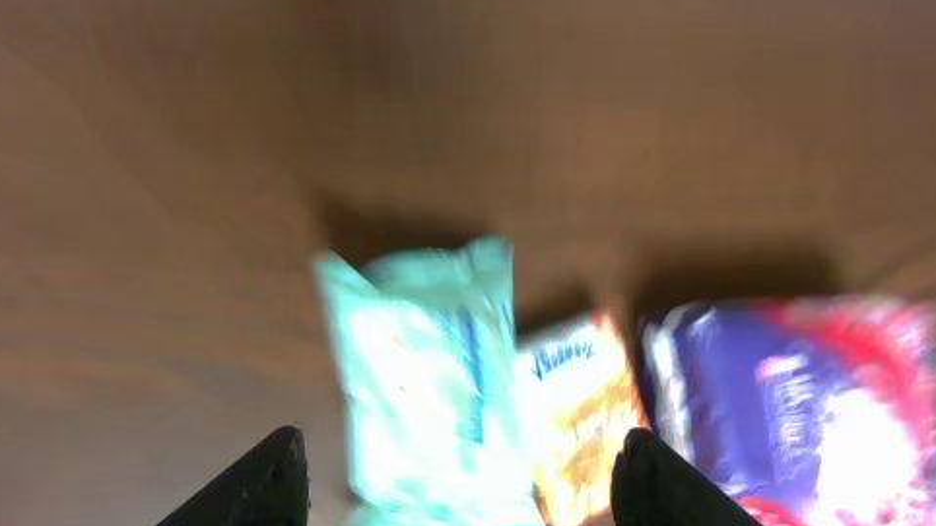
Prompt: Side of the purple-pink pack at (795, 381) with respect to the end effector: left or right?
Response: Easy: right.

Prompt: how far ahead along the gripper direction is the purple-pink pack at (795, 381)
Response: Roughly 12.4 cm ahead of the tips.

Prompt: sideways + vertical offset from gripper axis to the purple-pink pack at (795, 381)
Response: The gripper should go 13.2 cm to the right and 8.5 cm down.

